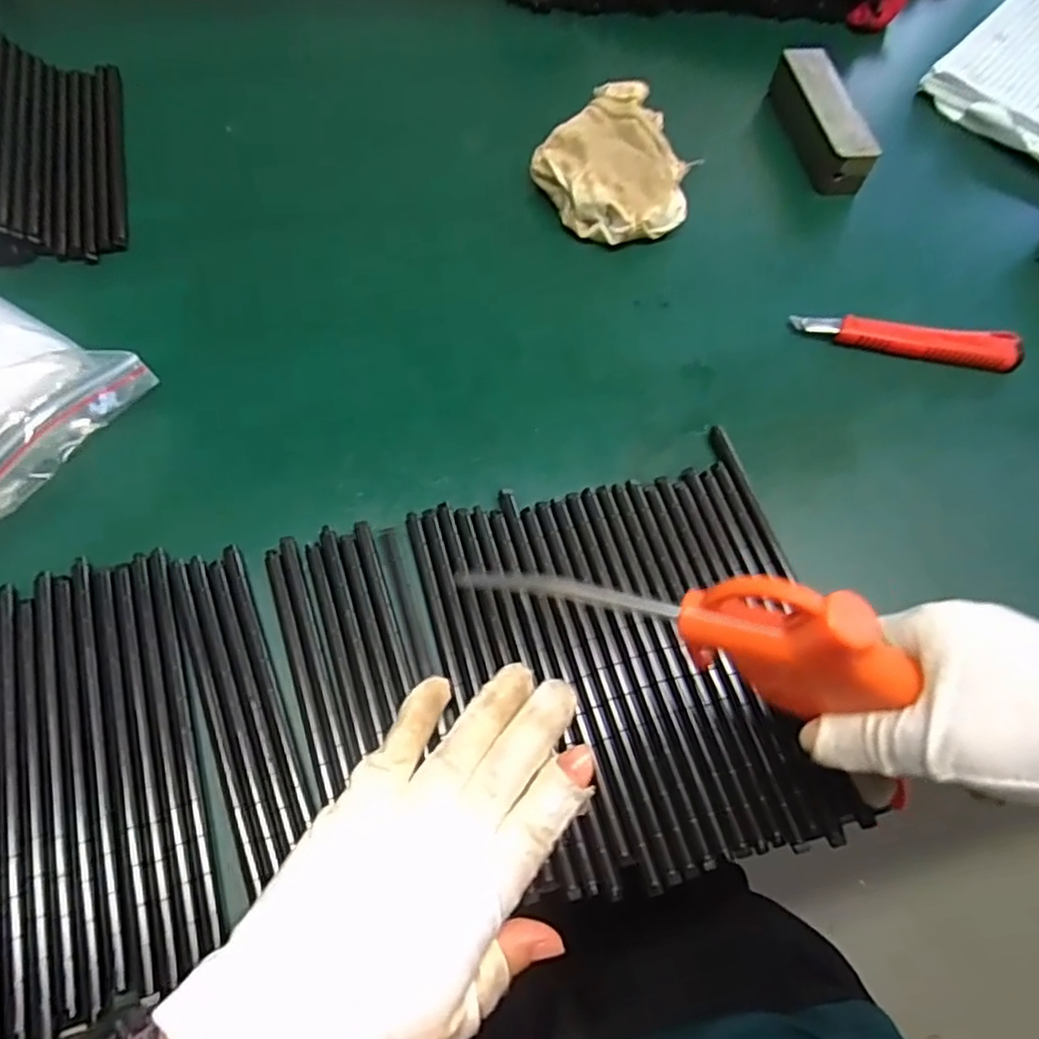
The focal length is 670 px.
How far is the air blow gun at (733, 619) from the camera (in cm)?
25.1
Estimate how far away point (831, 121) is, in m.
0.454
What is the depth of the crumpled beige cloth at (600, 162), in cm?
43.8
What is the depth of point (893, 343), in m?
0.389
